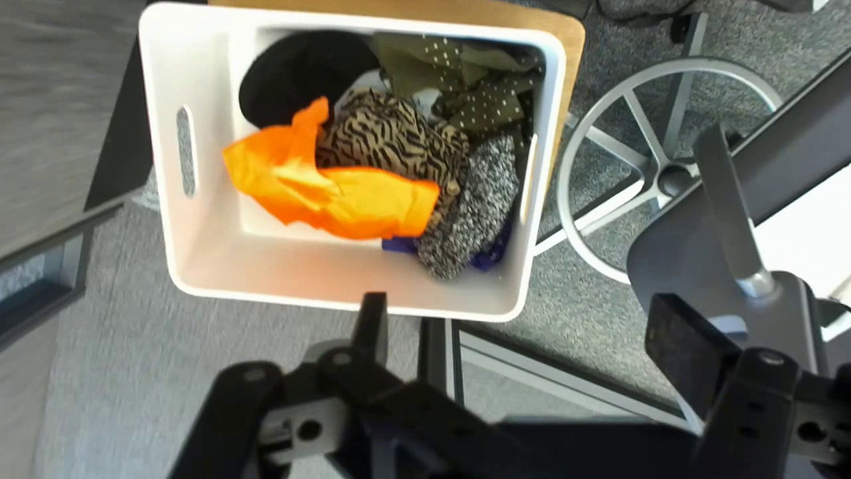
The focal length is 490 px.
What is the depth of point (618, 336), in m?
1.519
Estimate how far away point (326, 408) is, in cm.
11.1
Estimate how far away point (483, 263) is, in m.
0.618
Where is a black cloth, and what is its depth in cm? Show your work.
Location: (311, 64)
Opposite edges: (239, 102), (366, 44)
Size in pixels = √((366 − 239)² + (102 − 44)²) = 140 px
Real size ≈ 16.1 cm
Depth = focal length × real size ÷ size in pixels = 490 × 16.1 ÷ 140 = 56.4 cm
